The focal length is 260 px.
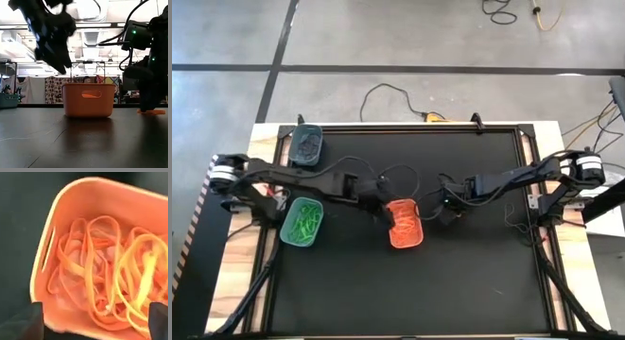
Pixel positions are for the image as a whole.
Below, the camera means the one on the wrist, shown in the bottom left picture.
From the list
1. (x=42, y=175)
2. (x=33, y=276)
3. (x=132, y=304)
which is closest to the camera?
(x=33, y=276)

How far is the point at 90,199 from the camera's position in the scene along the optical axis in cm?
18.5

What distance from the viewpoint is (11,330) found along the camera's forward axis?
75mm

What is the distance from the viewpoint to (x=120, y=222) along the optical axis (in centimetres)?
20.8

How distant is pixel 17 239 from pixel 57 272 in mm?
48

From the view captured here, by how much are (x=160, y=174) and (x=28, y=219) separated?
13.2 cm

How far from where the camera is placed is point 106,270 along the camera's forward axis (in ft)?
0.645

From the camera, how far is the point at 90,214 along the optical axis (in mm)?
200

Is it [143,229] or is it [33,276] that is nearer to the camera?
[33,276]

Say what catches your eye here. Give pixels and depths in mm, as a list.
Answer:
- basket (151, 266): 193 mm

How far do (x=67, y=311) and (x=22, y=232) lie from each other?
78mm

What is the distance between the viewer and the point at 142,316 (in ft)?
0.586

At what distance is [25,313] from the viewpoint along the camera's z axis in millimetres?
91

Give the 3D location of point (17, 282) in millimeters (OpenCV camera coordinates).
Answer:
(-54, 22, 206)

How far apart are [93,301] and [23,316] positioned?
0.102 m

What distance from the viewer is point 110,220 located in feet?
0.673

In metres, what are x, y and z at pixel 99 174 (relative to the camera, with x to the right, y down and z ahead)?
(0.014, -0.074, 0.239)

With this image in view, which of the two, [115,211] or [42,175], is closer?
[115,211]
